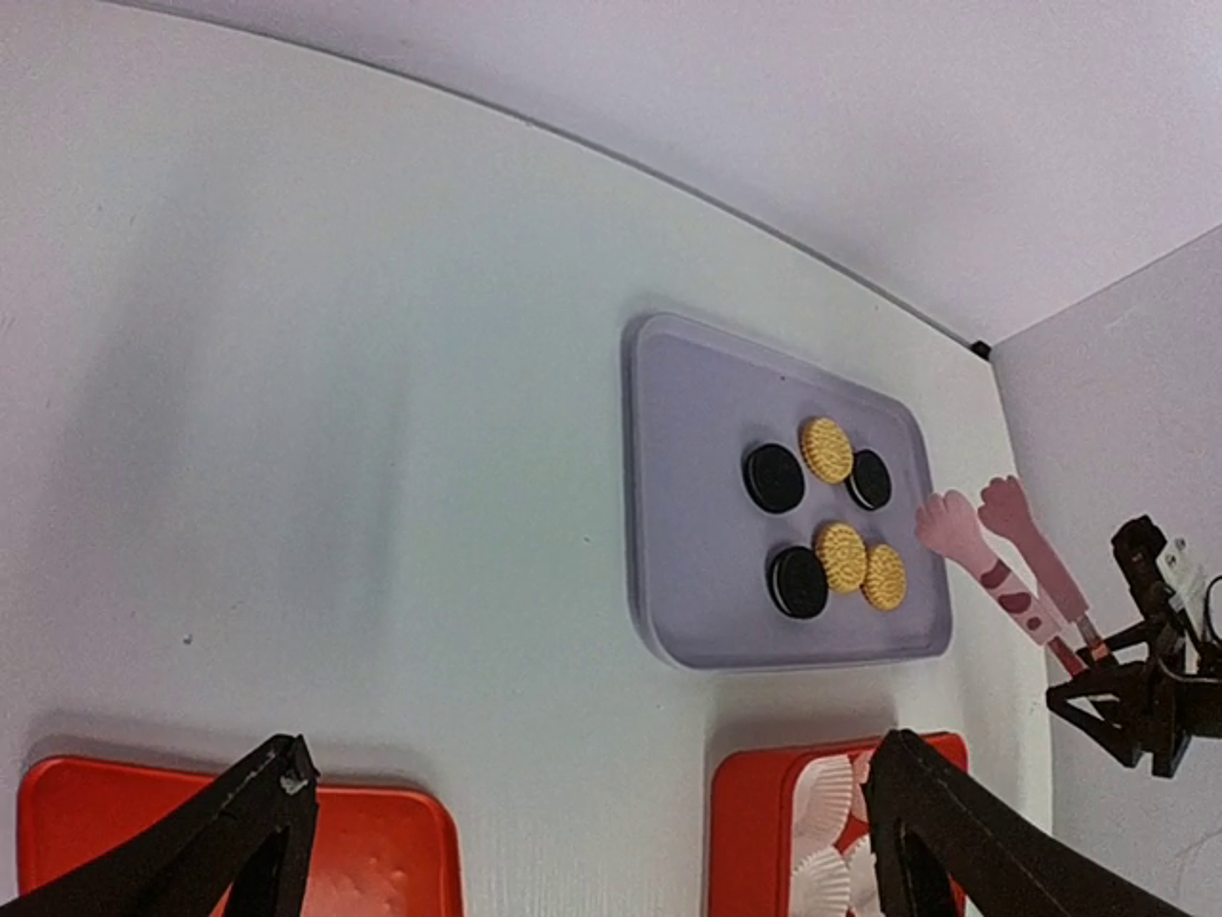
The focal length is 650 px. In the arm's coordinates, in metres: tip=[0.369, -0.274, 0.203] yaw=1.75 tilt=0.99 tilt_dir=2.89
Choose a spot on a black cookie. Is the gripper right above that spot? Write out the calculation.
Black cookie: at (795, 572)
Spot straight below the gripper: (341, 733)
Offset right in the picture ≈ 0.256 m
Offset up in the picture ≈ 0.101 m
Picture right, in the arm's axes = (cos(yaw), sin(yaw)) = (cos(1.75), sin(1.75)) = (-0.178, 0.984)
Picture up, in the arm's axes = (-sin(yaw), cos(yaw)) = (-0.984, -0.178)
Move = offset right × picture right + offset up × picture up = 0.256 × (-0.178, 0.984) + 0.101 × (-0.984, -0.178) = (-0.145, 0.234) m
New position = tip + move = (0.369, -0.274) + (-0.145, 0.234) = (0.224, -0.040) m
Distance to move = √((-0.145)² + 0.234²) = 0.275 m
Lined up (within 0.02 m)? 0.275 ≥ 0.02, so no
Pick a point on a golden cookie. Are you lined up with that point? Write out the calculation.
Golden cookie: at (837, 545)
Spot straight below the gripper: (341, 733)
Offset right in the picture ≈ 0.300 m
Offset up in the picture ≈ 0.123 m
Picture right, in the arm's axes = (cos(yaw), sin(yaw)) = (cos(1.75), sin(1.75)) = (-0.178, 0.984)
Picture up, in the arm's axes = (-sin(yaw), cos(yaw)) = (-0.984, -0.178)
Move = offset right × picture right + offset up × picture up = 0.300 × (-0.178, 0.984) + 0.123 × (-0.984, -0.178) = (-0.174, 0.273) m
New position = tip + move = (0.369, -0.274) + (-0.174, 0.273) = (0.195, -0.001) m
Distance to move = √((-0.174)² + 0.273²) = 0.324 m
Lined up (within 0.02 m)? 0.324 ≥ 0.02, so no
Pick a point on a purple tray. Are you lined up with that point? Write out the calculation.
Purple tray: at (711, 392)
Spot straight below the gripper: (341, 733)
Offset right in the picture ≈ 0.204 m
Offset up in the picture ≈ 0.216 m
Picture right, in the arm's axes = (cos(yaw), sin(yaw)) = (cos(1.75), sin(1.75)) = (-0.178, 0.984)
Picture up, in the arm's axes = (-sin(yaw), cos(yaw)) = (-0.984, -0.178)
Move = offset right × picture right + offset up × picture up = 0.204 × (-0.178, 0.984) + 0.216 × (-0.984, -0.178) = (-0.249, 0.162) m
New position = tip + move = (0.369, -0.274) + (-0.249, 0.162) = (0.120, -0.112) m
Distance to move = √((-0.249)² + 0.162²) = 0.297 m
Lined up (within 0.02 m)? 0.297 ≥ 0.02, so no
